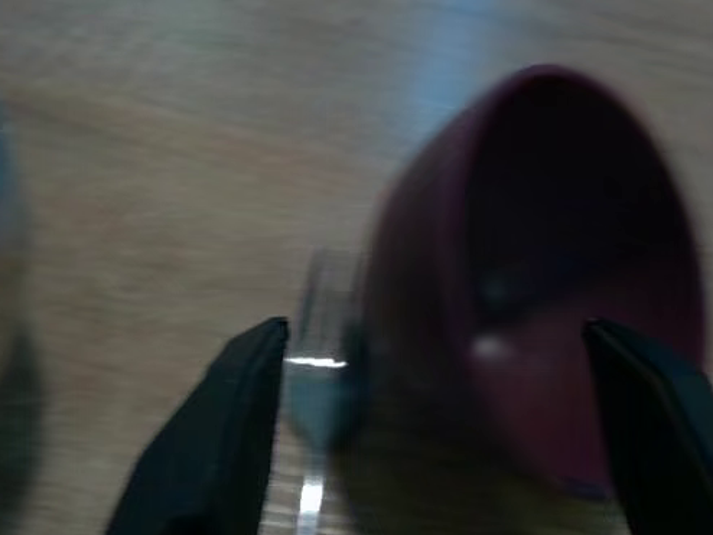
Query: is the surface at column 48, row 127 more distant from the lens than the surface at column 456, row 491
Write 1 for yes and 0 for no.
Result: 1
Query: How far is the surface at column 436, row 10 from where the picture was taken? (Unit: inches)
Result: Around 13.4 inches.
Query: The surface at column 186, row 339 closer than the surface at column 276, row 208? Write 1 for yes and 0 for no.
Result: 1
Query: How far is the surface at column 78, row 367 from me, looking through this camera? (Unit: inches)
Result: Around 6.1 inches.
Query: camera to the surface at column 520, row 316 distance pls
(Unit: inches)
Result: Around 6.9 inches.
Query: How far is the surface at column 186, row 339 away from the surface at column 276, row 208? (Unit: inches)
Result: Around 2.4 inches.
